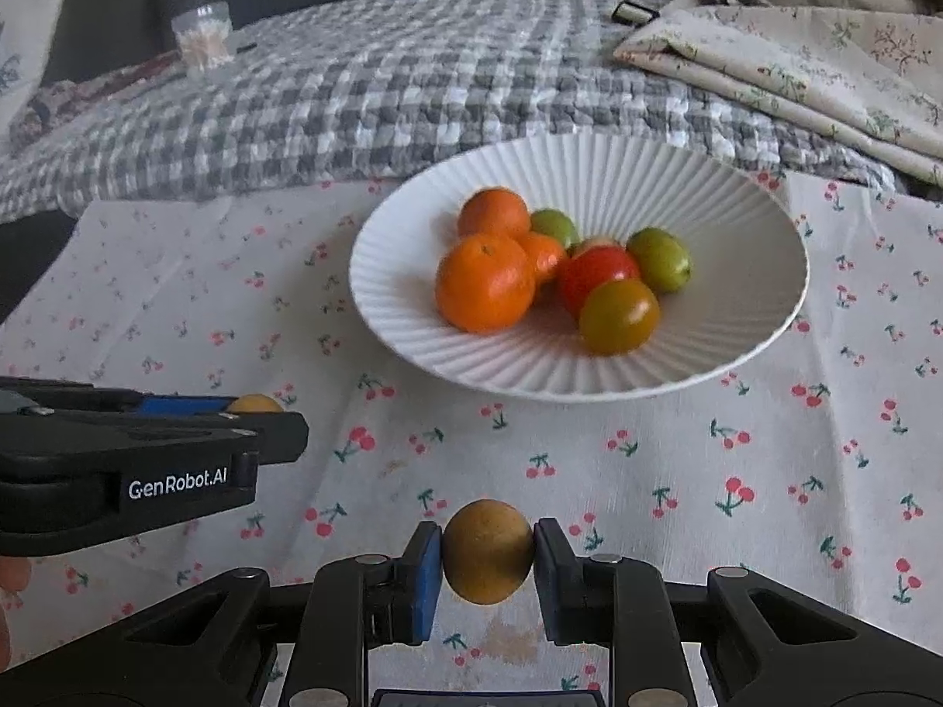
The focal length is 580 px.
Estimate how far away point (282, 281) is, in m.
0.334
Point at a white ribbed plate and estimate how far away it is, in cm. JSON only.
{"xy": [410, 323], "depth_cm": 24.2}
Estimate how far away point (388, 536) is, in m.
0.214
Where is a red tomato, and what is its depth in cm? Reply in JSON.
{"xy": [593, 273], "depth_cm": 24.5}
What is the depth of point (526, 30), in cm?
46.2
